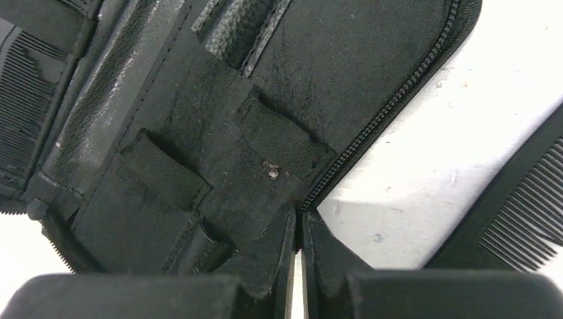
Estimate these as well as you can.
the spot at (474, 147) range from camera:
4.9 inches
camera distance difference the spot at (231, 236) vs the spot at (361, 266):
3.0 inches
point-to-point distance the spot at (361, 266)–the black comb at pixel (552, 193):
3.4 inches
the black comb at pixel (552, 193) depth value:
4.7 inches
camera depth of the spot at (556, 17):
4.3 inches
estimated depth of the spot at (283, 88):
5.4 inches
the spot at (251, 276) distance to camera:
3.0 inches
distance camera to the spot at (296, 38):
5.2 inches
